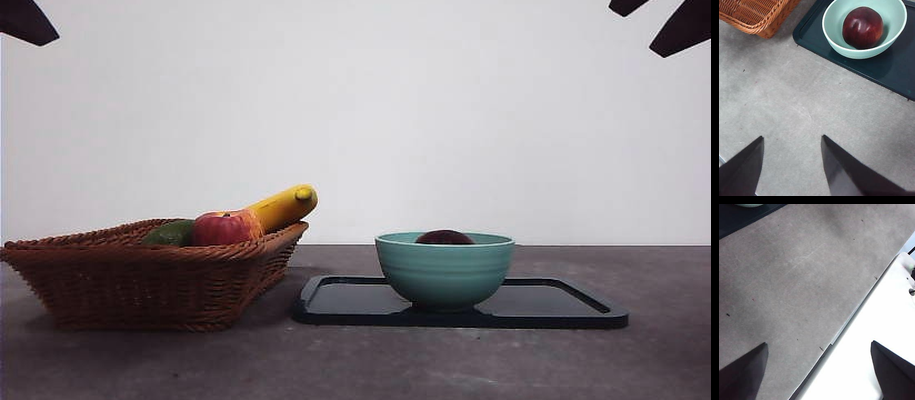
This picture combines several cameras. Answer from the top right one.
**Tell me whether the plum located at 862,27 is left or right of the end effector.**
Right.

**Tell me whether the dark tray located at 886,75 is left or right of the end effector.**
Right.

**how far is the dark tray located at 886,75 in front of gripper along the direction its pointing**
184 mm.

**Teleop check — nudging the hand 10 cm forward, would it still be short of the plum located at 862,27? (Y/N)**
Y.

